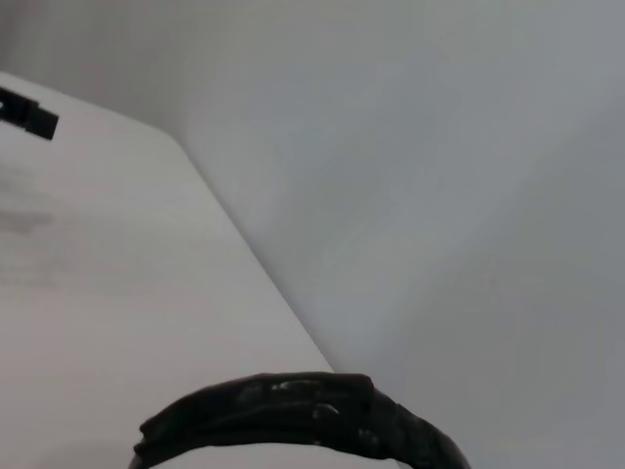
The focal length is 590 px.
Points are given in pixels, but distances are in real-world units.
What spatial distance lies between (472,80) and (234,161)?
0.939 feet

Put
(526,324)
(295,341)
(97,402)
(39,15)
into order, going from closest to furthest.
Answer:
(97,402) → (526,324) → (295,341) → (39,15)

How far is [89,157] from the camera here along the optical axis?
0.564 m

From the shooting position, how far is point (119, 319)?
1.316 ft

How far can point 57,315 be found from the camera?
1.217 feet

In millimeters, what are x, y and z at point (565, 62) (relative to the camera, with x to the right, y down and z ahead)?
(172, -122, 417)

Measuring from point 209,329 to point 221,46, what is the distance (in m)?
0.390

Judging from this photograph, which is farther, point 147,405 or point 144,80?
point 144,80

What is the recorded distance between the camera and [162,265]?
485 millimetres

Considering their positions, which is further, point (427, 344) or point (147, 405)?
point (427, 344)

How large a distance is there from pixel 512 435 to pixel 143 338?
0.851 feet

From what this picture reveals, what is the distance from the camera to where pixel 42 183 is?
1.582 ft

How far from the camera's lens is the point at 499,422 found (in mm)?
415

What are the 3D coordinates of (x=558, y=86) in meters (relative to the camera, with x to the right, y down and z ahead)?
(0.167, -0.105, 0.419)

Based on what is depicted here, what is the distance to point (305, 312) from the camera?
55.1cm

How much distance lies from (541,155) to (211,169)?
384mm

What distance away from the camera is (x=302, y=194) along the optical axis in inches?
22.64
